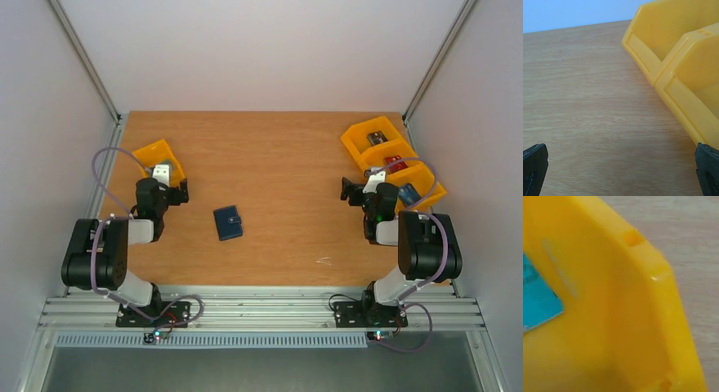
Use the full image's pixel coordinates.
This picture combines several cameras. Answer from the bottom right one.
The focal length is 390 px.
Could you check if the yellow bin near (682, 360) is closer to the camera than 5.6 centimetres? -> No.
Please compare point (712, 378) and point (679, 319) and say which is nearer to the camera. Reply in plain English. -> Between point (712, 378) and point (679, 319), the lens is nearest to point (679, 319).
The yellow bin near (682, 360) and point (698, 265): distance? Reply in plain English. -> Measured point to point, the yellow bin near (682, 360) and point (698, 265) are 11.1 centimetres apart.
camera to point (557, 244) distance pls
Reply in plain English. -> The camera is separated from point (557, 244) by 18.4 centimetres.
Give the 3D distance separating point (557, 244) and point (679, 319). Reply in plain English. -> The real-world distance between point (557, 244) and point (679, 319) is approximately 8.0 centimetres.
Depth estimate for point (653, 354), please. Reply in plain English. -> Judging by eye, point (653, 354) is 14.2 centimetres from the camera.
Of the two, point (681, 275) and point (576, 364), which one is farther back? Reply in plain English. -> Between point (681, 275) and point (576, 364), the greater distance from the camera belongs to point (681, 275).
